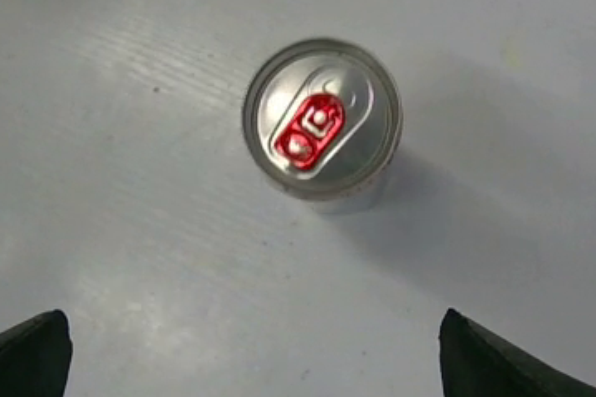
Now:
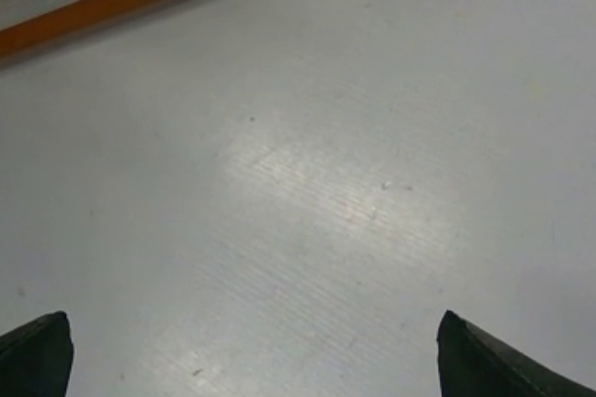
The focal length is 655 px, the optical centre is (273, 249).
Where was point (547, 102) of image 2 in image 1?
[532, 77]
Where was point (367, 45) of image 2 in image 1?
out of view
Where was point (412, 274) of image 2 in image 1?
[375, 294]
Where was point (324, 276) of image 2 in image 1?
[266, 298]
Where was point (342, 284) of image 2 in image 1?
[290, 308]
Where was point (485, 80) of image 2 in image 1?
[457, 46]
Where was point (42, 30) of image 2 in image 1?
out of view
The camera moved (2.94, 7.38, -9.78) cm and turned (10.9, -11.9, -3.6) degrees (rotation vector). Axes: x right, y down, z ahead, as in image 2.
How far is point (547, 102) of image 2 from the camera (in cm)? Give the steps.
Match in image 1: (532, 77)
Lens distortion: small
Without the rotation = (532, 77) rotated by (-10.9, 11.9, 3.6) degrees = (703, 216)
Parallax in x = 703 - 547 = 156 px
Pixels from centre = 703 - 273 = 430 px
Depth = (focal length * move right - pixels from centre * move ahead) / parallax = (655 * 2.94 - 430 * (-9.78)) / 156 = (1925.7 - (-4205.4)) / 156 = 6131.1 / 156 = 39.3 cm
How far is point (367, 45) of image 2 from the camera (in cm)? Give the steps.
Match in image 1: out of view, so can't triangulate
Estimated depth ≈ 44.2 cm
